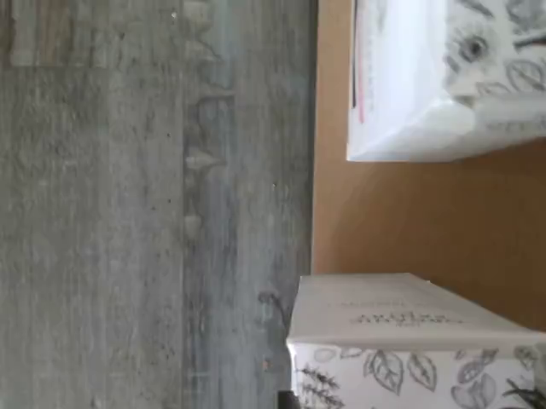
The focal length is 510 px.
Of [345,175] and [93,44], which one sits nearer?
[345,175]

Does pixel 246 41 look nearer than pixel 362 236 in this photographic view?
No

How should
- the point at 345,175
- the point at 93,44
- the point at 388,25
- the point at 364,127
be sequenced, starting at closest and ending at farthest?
the point at 388,25, the point at 364,127, the point at 345,175, the point at 93,44

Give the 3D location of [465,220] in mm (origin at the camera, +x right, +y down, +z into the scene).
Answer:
(114, 4, 319)

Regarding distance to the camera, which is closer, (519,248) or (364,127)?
(364,127)

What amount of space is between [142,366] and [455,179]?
26.0 cm

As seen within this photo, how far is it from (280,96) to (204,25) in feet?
0.251

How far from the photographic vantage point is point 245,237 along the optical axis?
1.274ft

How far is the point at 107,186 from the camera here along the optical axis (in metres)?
0.383

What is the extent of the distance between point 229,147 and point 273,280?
106mm

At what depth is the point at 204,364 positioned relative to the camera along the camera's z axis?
388 millimetres

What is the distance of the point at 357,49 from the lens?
0.867 ft

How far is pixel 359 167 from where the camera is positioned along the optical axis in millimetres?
319

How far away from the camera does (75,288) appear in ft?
1.257

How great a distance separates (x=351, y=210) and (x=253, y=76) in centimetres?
13.7

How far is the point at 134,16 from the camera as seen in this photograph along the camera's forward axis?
0.381 meters

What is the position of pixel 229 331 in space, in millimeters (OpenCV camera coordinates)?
(-38, 89, 389)

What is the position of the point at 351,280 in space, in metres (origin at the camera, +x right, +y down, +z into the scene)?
(0.040, 0.037, 0.286)

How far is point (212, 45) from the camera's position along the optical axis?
384 millimetres

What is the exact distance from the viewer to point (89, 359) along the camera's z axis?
0.385 metres

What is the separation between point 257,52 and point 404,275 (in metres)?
0.199

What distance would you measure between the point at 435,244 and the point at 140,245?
0.692 ft

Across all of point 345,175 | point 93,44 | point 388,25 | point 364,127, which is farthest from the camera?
point 93,44
